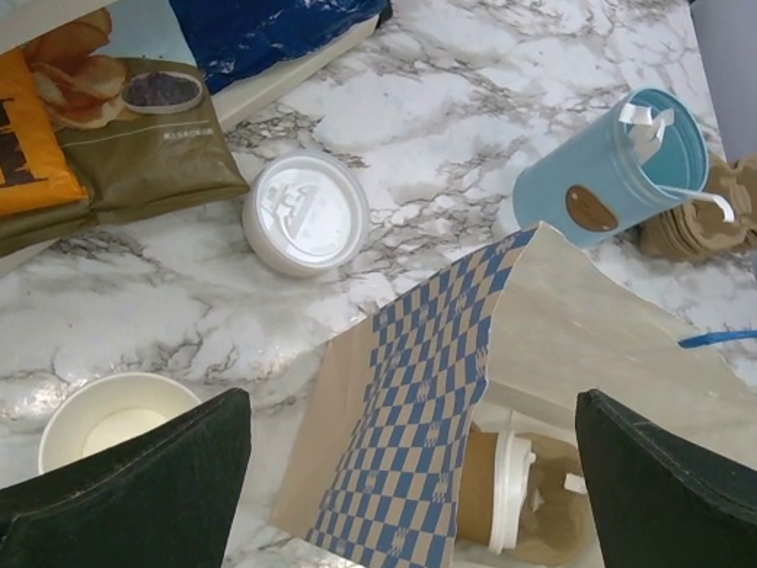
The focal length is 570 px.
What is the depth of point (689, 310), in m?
0.697
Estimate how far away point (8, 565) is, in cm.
6.5
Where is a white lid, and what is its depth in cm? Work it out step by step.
Pixel: (306, 214)
Edge pixels: (246, 237), (361, 191)
Size in the image = sqrt((361 - 246)^2 + (237 - 191)^2) = 124 px
Physical size: about 9.9 cm
Distance from the camera = focal length * physical size / size in the image = 570 * 9.9 / 124 = 45.5 cm
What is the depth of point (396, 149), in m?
0.541
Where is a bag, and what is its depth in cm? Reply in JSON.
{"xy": [18, 168], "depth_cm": 32.6}
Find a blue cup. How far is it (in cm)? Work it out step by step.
Pixel: (590, 187)
Edge pixels: (579, 134), (643, 221)
Size in the image = sqrt((643 - 579)^2 + (221 - 134)^2) = 108 px
Physical size: about 9.7 cm
Distance from the camera = focal length * physical size / size in the image = 570 * 9.7 / 108 = 51.2 cm
